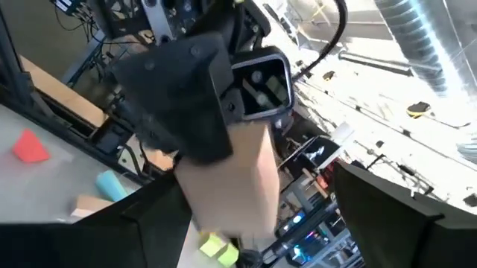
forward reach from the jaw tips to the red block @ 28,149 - 9 in
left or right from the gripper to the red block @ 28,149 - left
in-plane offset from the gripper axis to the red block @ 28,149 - left 12 in; down 3 in
